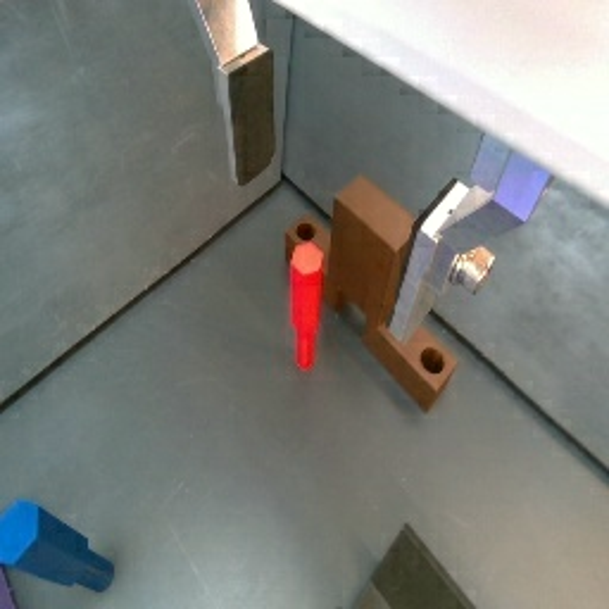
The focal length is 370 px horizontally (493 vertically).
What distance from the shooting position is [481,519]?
0.273 metres

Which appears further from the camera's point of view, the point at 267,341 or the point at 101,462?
the point at 267,341

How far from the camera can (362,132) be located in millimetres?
391

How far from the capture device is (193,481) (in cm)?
28.4

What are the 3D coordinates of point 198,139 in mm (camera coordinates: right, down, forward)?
(-101, -130, 382)

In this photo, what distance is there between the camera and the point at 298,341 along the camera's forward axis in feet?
0.999

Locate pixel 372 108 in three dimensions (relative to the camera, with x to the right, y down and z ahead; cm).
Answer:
(7.8, -15.5, 38.5)

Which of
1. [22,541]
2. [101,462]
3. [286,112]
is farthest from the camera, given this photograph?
[286,112]

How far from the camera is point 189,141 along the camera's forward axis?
1.238 ft

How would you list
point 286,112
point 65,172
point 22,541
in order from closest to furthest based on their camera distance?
point 22,541 < point 65,172 < point 286,112

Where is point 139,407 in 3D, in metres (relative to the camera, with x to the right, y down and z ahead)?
(-0.133, 0.064, 0.312)

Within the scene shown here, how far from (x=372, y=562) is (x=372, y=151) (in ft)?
0.937

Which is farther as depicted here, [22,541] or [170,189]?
[170,189]

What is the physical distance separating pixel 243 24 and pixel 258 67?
1.3cm

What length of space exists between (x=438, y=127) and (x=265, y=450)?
27.2 cm

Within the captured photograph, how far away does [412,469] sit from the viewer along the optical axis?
0.951ft

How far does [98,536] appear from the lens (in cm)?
26.5

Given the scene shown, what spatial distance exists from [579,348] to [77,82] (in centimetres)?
45.1

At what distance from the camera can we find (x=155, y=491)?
0.280m

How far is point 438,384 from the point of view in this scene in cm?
29.0

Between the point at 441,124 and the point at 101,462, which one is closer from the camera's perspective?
the point at 101,462

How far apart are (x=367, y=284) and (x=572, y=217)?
6.71 inches

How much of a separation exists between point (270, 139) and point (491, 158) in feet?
0.345
